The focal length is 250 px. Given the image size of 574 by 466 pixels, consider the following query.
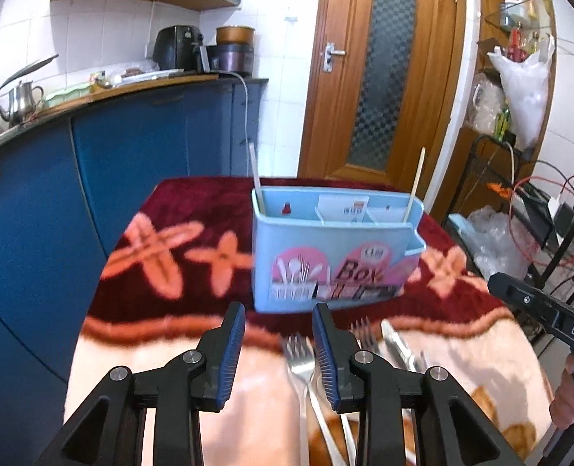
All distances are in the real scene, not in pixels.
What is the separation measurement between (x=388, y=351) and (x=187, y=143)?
0.95m

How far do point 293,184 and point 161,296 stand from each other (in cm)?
35.0

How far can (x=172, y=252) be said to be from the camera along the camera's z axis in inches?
12.10

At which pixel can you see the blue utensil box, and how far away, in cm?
[329,251], 21.5 cm

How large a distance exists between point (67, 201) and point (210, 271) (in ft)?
1.56

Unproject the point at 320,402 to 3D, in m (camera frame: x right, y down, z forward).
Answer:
(0.030, 0.145, 0.178)

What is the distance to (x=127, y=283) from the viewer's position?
0.828 ft

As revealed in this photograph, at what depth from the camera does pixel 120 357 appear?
7.04 inches

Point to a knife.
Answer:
[398,342]

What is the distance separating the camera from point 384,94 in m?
1.19

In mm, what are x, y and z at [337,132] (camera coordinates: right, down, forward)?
(298, -593, 1368)

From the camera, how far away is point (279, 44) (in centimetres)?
120.3

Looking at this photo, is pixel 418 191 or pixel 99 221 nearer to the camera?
pixel 99 221

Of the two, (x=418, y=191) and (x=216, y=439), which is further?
(x=418, y=191)

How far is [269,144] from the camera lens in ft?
5.27

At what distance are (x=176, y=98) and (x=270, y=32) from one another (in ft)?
3.05

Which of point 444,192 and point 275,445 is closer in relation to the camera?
point 275,445

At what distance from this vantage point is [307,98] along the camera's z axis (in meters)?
1.33

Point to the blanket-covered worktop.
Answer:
(154, 351)

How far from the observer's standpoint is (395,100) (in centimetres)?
119.8
